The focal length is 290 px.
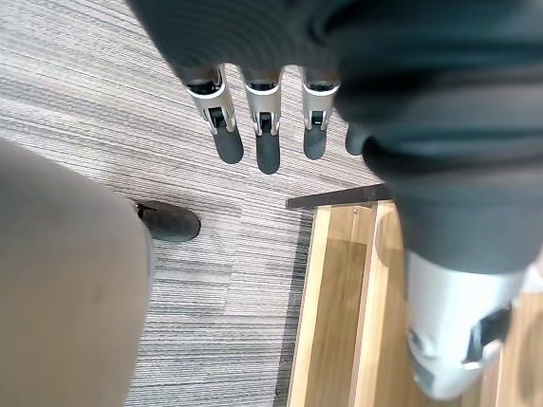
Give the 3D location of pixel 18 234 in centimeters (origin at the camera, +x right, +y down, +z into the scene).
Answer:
(-9.4, 1.2, 11.2)

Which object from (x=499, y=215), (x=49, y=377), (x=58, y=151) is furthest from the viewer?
(x=58, y=151)

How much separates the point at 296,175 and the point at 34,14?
513 mm

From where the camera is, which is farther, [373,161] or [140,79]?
[140,79]

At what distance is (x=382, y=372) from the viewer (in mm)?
356

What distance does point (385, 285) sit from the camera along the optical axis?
1.196ft

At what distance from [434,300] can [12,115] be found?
1.972ft

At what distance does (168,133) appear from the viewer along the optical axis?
1.753 ft

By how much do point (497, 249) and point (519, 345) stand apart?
0.873ft

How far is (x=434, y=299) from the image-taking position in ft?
0.194

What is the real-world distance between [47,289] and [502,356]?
12.04 inches

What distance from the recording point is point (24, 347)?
0.100m

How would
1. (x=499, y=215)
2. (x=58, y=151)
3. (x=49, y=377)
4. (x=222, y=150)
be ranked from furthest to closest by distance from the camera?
1. (x=58, y=151)
2. (x=222, y=150)
3. (x=49, y=377)
4. (x=499, y=215)

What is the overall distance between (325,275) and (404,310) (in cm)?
18.6

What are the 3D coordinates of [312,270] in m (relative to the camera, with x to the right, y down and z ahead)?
(0.078, 0.126, 0.530)

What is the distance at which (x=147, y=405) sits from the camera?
511 millimetres

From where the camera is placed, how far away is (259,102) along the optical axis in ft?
0.456

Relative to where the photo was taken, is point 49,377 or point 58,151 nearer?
point 49,377

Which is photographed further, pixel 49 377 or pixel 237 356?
pixel 237 356

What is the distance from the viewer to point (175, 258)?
1.750 feet

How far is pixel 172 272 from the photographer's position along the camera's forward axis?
20.93 inches

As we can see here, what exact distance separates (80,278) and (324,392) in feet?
1.702

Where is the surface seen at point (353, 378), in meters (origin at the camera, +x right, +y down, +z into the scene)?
(0.106, 0.225, 0.362)
